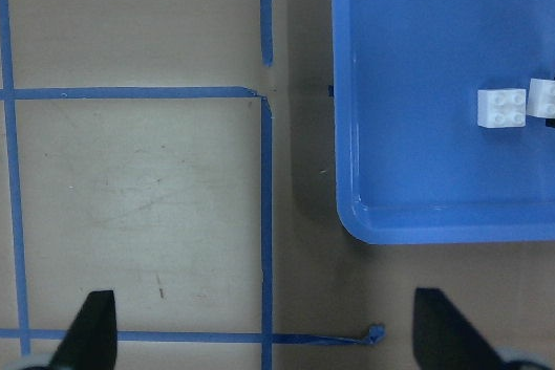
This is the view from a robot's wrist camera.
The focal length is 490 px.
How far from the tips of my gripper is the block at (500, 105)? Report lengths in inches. 13.4 in
